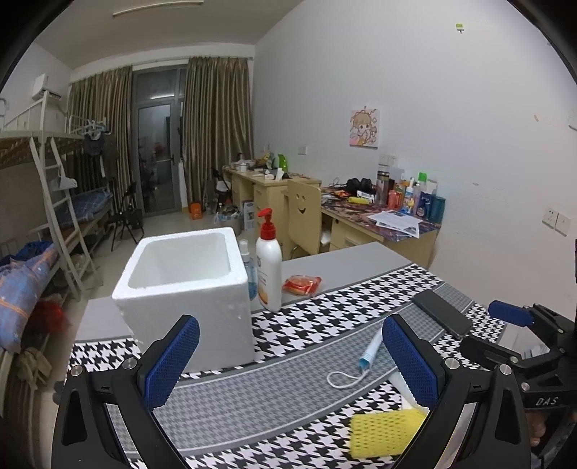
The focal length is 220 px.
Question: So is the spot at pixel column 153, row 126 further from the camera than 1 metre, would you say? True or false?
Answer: true

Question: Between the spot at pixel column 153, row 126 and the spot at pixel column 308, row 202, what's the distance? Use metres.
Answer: ~3.34 metres

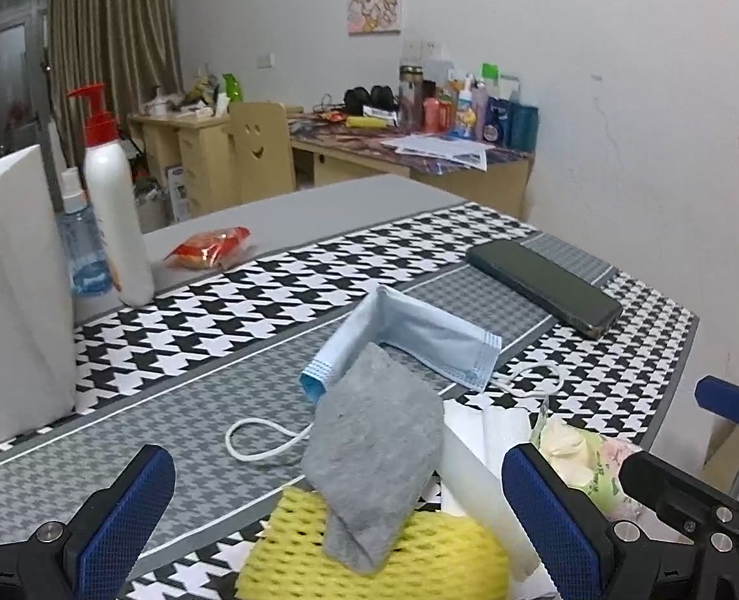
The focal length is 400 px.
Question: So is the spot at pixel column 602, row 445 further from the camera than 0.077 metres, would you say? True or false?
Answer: true

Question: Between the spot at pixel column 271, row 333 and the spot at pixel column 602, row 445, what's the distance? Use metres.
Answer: ~0.24 metres

